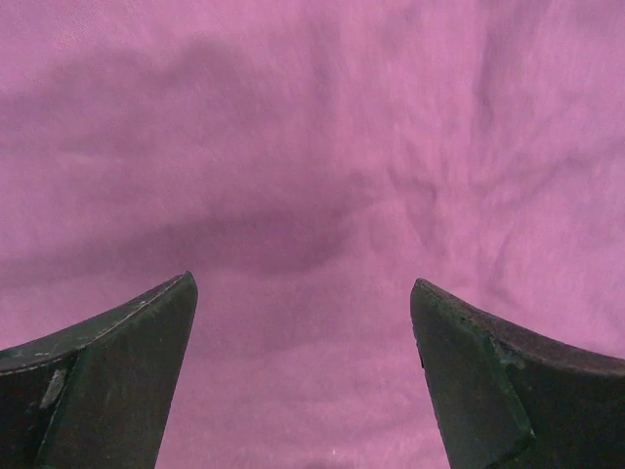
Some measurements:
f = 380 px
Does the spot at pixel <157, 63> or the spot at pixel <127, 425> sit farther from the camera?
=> spot at pixel <157, 63>
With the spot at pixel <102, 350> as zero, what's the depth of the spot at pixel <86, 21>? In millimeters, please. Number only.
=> 62
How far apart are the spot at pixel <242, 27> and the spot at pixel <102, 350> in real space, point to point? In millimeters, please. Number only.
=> 124
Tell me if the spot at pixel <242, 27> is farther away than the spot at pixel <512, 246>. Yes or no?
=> no
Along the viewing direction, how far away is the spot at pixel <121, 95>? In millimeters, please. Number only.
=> 156
